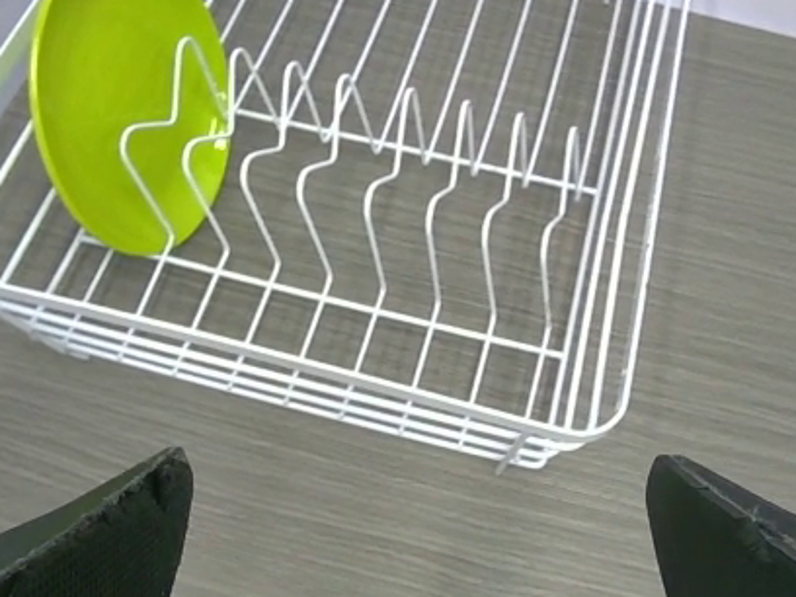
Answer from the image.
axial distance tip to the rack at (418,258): 0.257 meters
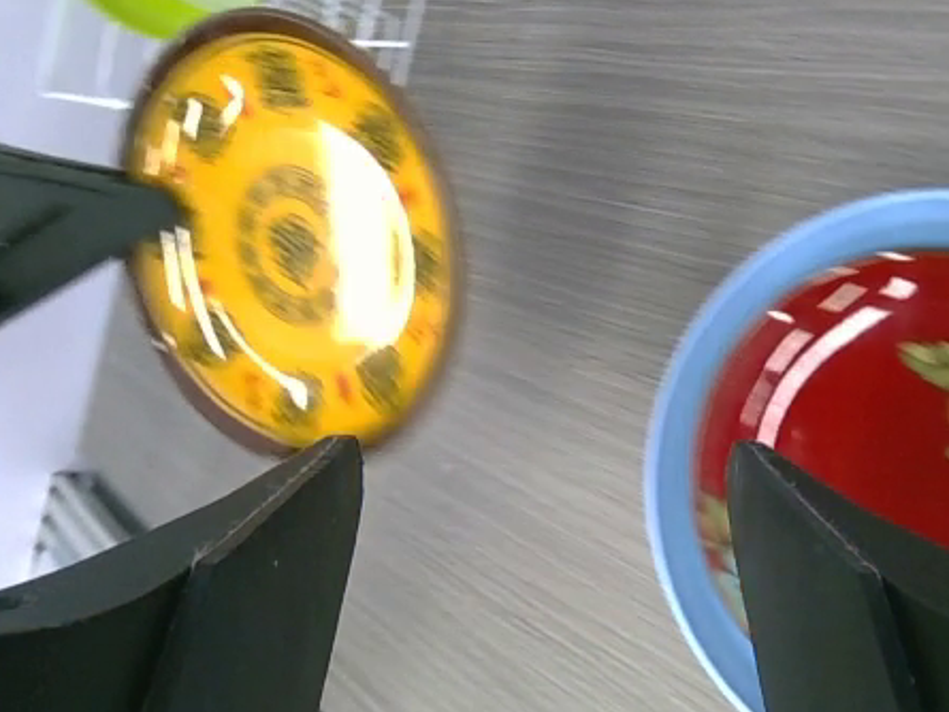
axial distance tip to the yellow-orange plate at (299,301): 0.119 meters
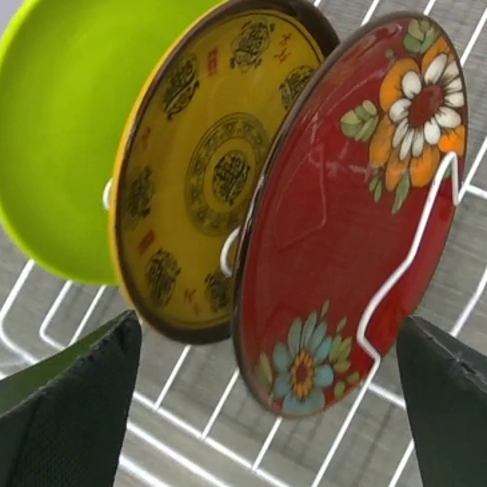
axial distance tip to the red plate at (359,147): 0.072 meters
